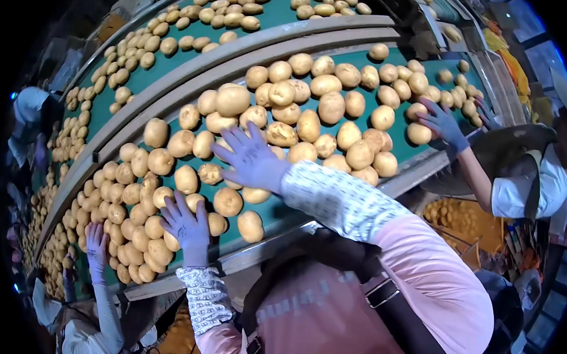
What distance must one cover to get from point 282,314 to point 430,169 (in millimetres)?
509

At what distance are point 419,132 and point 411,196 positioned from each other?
3.322 ft

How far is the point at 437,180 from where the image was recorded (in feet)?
2.149

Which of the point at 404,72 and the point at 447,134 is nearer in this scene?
the point at 447,134

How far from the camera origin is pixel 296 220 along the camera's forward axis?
0.458 m

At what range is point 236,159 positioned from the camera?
38.6 centimetres

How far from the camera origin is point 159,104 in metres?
0.406

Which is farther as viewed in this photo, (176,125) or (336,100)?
(176,125)

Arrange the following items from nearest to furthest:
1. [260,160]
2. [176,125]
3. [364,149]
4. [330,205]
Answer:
[330,205] → [260,160] → [364,149] → [176,125]

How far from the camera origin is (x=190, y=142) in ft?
1.373

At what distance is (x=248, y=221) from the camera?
42.8 cm

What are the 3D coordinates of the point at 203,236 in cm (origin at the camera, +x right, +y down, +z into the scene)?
(-16.9, 12.2, 36.5)

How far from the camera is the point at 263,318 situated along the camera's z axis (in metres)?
0.210

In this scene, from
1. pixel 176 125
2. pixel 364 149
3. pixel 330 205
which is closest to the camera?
pixel 330 205

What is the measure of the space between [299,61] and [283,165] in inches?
11.64

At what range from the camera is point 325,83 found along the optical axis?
43.7 centimetres

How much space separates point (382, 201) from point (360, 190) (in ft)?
0.123

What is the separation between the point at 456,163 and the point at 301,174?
0.651m

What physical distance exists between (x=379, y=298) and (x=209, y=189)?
1.424ft

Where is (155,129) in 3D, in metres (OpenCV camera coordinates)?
(-0.329, -0.126, 0.403)

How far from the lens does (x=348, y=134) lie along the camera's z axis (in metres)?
0.433

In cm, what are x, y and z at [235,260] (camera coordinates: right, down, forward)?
(-11.2, 19.0, 40.7)
